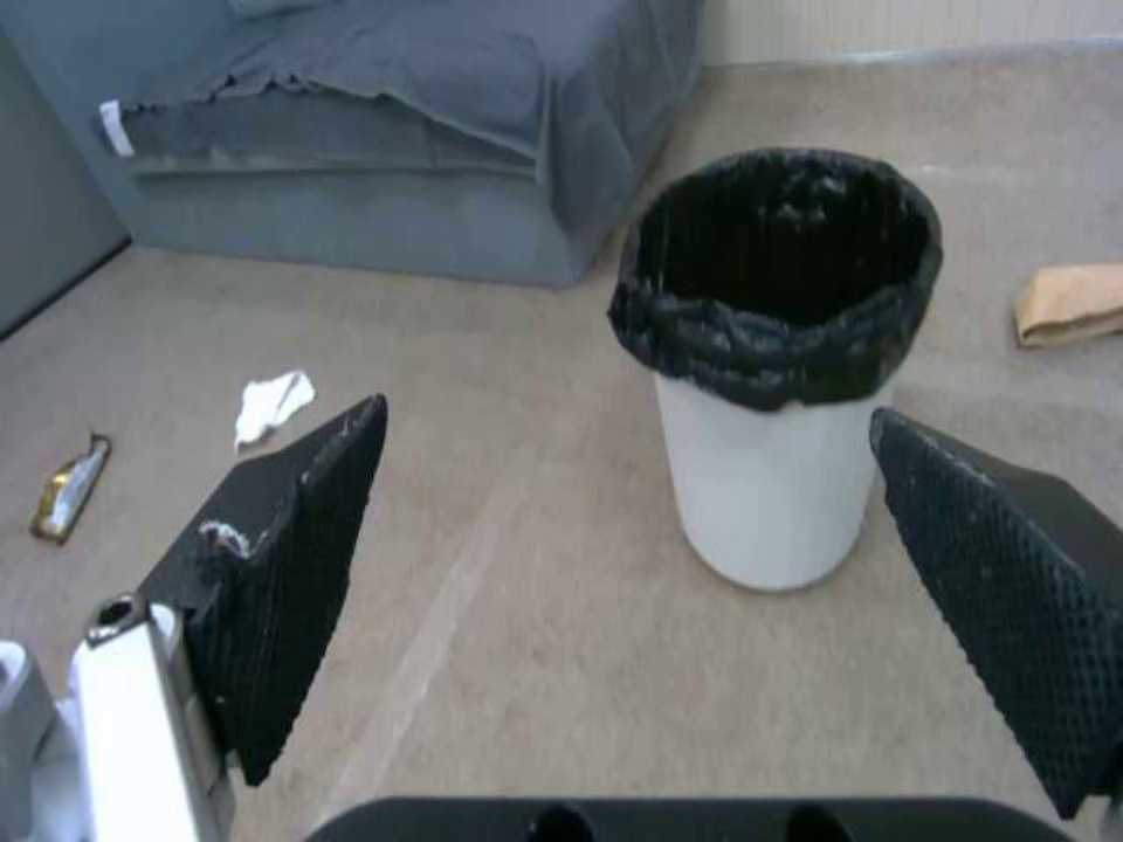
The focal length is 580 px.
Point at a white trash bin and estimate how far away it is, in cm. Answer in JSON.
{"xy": [766, 497], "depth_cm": 50.9}
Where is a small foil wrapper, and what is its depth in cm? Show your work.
Pixel: (69, 489)
Opposite edges: (52, 476), (89, 495)
Size in the image = sqrt((89 - 52)^2 + (495 - 476)^2) = 42 px
True size: about 6.6 cm
Depth = focal length * true size / size in the image = 580 * 6.6 / 42 = 91.1 cm
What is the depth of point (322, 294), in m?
1.195
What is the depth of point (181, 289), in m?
1.389
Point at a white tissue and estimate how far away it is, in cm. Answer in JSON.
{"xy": [273, 405], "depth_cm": 97.5}
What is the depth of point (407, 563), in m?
0.721
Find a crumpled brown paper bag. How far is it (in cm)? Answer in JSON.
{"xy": [1069, 303], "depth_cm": 67.7}
